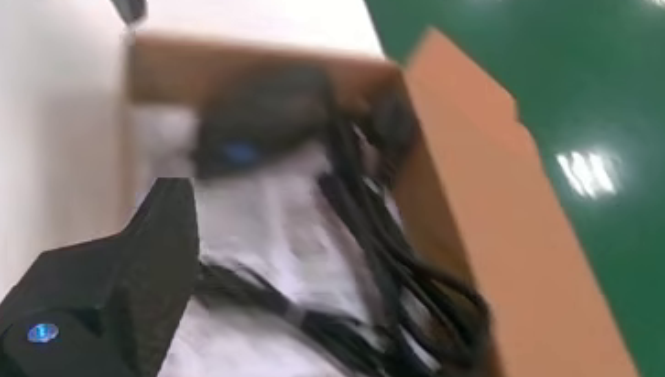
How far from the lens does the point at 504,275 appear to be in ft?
1.538

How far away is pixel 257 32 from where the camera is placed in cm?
56.7

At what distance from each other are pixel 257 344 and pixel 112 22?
24.5cm

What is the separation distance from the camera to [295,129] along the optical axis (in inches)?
19.50

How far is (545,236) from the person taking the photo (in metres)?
0.526

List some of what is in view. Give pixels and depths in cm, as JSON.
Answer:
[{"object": "mouse", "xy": [250, 114], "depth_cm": 47.8}]

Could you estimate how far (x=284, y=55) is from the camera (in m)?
0.488

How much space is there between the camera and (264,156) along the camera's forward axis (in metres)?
0.493

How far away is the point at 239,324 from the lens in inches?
17.03

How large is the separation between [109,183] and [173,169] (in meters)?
0.036

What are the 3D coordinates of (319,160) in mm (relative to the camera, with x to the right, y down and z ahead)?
(-7, -18, 507)

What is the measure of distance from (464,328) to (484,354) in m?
0.019

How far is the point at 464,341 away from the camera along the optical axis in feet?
1.450

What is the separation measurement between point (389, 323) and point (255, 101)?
0.152 m

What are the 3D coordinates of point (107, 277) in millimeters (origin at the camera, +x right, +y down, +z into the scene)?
(-31, 12, 116)
